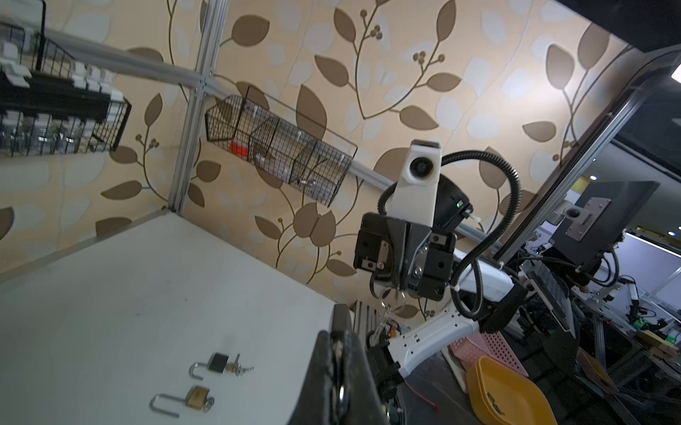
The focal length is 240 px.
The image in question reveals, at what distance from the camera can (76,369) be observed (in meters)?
0.393

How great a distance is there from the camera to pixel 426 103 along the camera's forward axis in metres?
0.649

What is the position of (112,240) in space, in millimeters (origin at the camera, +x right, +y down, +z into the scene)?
(-592, 67, 616)

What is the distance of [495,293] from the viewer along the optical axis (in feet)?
1.500

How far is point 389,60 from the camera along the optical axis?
0.630 m

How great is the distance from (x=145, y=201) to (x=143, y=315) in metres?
0.370

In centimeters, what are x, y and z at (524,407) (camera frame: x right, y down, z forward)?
(57.7, 57.1, 74.1)

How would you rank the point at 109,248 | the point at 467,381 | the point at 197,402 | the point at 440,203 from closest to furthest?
the point at 440,203, the point at 197,402, the point at 109,248, the point at 467,381

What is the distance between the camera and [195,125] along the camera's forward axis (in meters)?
0.746

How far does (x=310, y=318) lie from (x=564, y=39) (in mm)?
932

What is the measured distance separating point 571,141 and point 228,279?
1.000 m

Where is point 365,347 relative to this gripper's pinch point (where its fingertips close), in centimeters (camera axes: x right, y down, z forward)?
(7.6, 32.5, 61.1)

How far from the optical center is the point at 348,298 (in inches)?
34.72

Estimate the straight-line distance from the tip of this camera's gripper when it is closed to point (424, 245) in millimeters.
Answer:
160

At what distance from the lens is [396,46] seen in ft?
2.032

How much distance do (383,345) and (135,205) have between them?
2.557 feet

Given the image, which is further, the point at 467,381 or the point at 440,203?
the point at 467,381

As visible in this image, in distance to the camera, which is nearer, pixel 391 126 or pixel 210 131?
pixel 210 131

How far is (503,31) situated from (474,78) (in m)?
0.107

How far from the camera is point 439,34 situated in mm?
597

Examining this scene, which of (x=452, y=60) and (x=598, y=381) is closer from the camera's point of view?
(x=452, y=60)

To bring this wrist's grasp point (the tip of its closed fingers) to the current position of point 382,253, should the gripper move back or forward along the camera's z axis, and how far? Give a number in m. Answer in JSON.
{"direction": "forward", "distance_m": 0.159}

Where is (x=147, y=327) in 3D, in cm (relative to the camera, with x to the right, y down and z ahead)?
(-39.8, 22.1, 48.9)

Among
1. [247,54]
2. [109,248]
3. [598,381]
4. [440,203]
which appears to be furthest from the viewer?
[598,381]

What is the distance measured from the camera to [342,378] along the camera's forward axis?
0.072 metres

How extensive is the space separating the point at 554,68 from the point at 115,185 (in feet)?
3.734

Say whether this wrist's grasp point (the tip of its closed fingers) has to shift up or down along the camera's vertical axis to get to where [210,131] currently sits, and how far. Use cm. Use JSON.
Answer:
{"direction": "up", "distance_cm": 24.2}
